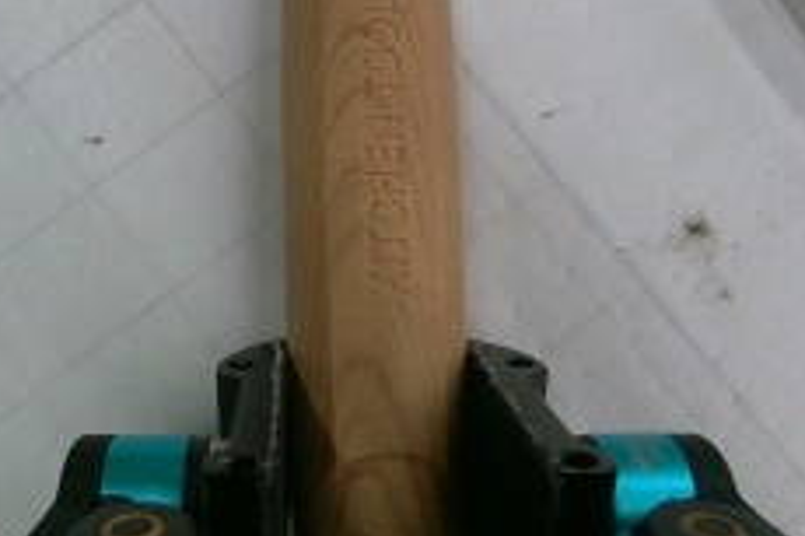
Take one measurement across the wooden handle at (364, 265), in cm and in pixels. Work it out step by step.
True span ≈ 2.2 cm
Endpoints: (287, 267), (458, 264)
Apparent span = √((458 − 287)² + (267 − 264)²) = 171 px
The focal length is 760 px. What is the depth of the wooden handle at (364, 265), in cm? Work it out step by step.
Depth = focal length × true span ÷ apparent span = 760 × 2.2 ÷ 171 = 9.8 cm
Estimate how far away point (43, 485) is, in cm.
10.8
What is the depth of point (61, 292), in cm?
11.1
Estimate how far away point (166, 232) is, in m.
0.111
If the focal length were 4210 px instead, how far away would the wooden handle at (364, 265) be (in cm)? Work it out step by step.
Depth = focal length × true span ÷ apparent span = 4210 × 2.2 ÷ 171 = 54.2 cm
